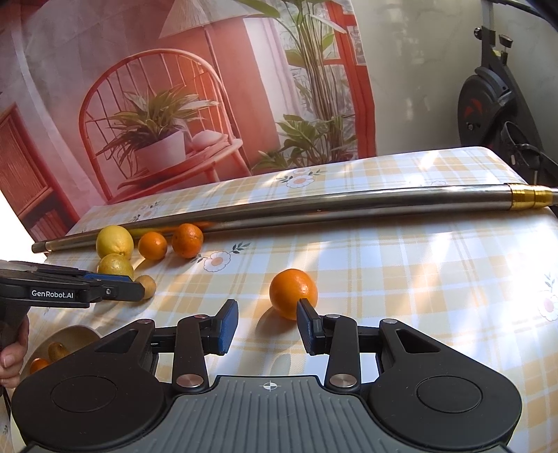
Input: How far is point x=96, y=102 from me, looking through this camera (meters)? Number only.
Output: 0.481
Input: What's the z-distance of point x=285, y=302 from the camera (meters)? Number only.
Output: 0.180
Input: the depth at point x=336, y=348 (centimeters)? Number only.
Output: 7.2
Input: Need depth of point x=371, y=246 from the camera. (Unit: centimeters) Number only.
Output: 22.4
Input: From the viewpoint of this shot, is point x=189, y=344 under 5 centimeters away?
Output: no
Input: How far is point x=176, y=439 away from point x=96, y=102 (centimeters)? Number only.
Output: 72.5
